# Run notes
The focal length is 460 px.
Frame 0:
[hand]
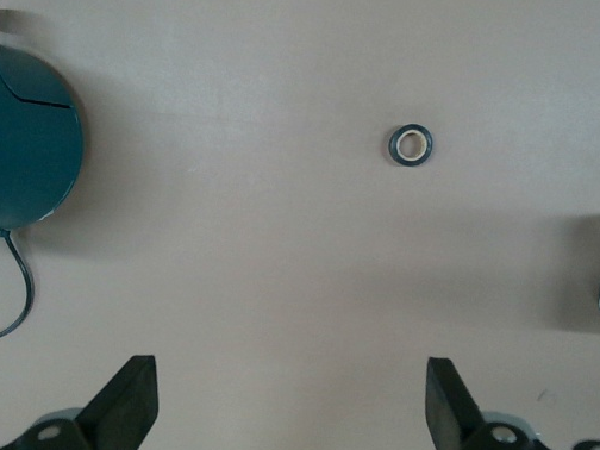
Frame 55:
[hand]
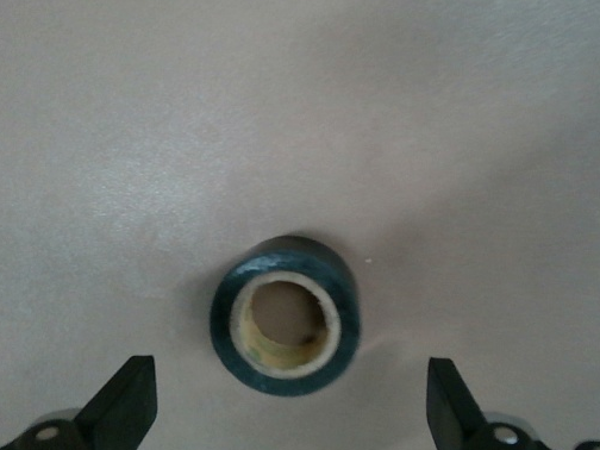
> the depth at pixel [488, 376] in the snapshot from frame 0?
24.7 inches
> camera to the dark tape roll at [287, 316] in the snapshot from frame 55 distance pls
6.7 inches
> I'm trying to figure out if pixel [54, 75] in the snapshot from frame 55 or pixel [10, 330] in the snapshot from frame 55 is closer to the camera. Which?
Pixel [54, 75] in the snapshot from frame 55
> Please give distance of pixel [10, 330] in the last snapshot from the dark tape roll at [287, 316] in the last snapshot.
4.4 inches
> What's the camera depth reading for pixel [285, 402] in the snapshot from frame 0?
25.5 inches
